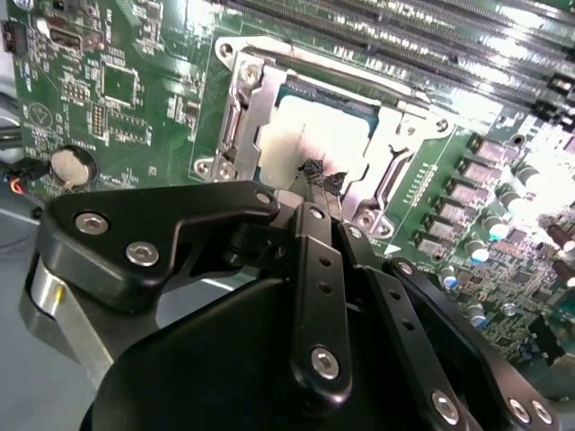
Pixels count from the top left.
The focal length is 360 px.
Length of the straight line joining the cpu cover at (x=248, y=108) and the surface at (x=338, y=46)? roughly 1.7 in
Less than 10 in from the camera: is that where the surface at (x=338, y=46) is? yes
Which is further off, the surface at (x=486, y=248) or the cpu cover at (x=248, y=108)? the surface at (x=486, y=248)
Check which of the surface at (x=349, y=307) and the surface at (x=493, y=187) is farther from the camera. the surface at (x=493, y=187)
